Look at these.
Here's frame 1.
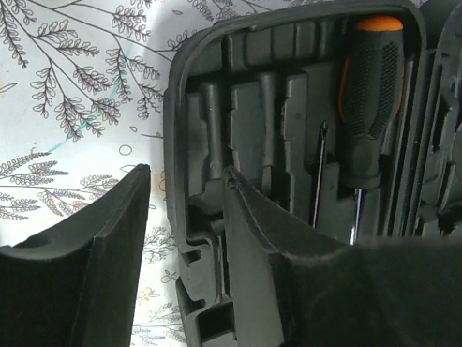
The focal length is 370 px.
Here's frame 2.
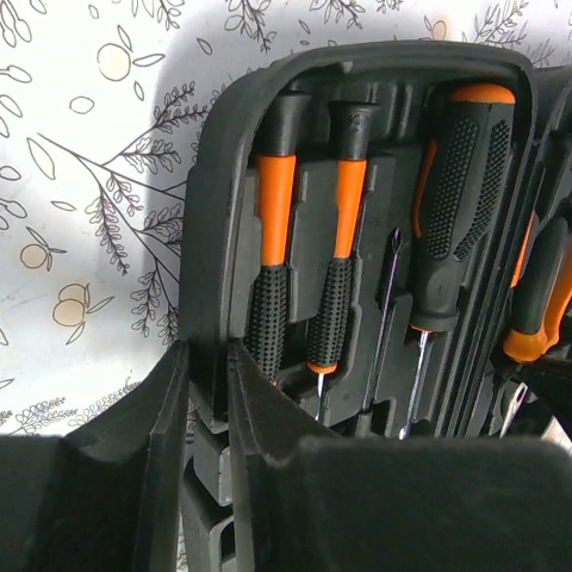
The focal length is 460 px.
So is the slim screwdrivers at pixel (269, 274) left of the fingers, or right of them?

right

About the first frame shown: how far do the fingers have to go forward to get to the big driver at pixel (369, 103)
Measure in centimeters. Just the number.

4.8

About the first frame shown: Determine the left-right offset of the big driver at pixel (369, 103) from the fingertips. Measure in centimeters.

right by 9.5

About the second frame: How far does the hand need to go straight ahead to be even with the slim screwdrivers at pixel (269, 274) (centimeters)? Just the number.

1.2

